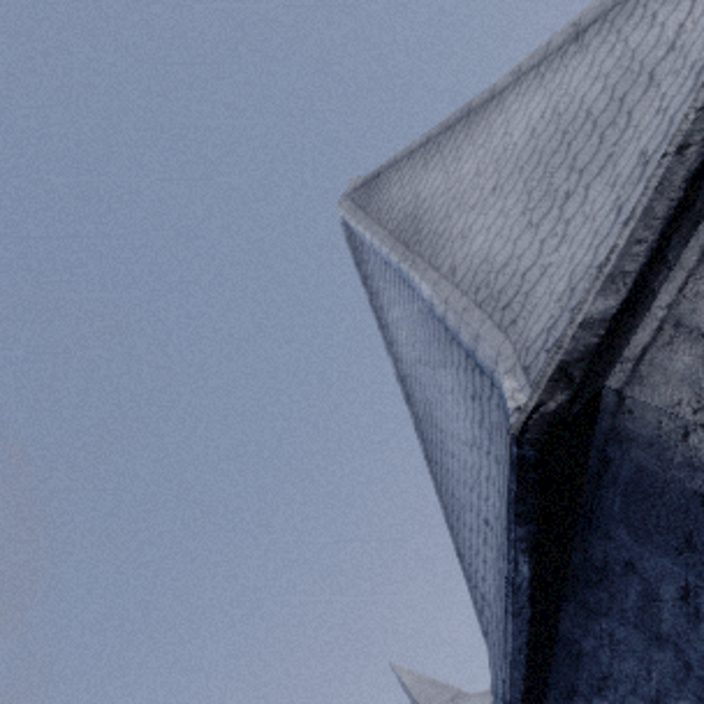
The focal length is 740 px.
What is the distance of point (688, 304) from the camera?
276 cm

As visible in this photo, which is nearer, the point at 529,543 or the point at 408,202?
the point at 529,543

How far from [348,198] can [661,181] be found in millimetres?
5368

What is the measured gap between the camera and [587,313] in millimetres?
2824

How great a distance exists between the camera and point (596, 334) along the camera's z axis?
112 inches

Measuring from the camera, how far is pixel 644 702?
3.29 meters

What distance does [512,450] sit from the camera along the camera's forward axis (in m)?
2.87

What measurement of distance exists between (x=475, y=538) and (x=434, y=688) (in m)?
27.7

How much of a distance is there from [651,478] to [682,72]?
1731 mm

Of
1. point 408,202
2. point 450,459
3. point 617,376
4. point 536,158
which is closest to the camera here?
point 617,376

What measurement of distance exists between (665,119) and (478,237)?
58.5 inches

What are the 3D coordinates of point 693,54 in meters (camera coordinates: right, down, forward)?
(1.40, -1.18, 3.39)

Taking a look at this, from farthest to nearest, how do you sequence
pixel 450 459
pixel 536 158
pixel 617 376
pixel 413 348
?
pixel 413 348
pixel 450 459
pixel 536 158
pixel 617 376

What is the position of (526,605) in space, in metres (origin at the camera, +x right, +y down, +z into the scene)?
(0.83, 1.22, 3.42)

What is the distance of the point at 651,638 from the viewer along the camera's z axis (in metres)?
3.10

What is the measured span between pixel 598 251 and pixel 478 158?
2.31 metres

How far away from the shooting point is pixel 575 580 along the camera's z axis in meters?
3.32

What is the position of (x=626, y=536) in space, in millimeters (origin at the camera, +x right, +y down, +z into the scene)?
(1117, 769, 2993)

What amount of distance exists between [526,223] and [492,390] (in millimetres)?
946

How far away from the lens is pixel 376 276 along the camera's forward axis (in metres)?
6.73

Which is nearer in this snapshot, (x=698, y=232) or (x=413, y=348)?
(x=698, y=232)

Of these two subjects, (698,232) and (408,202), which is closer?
(698,232)

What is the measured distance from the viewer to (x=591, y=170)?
3800 millimetres
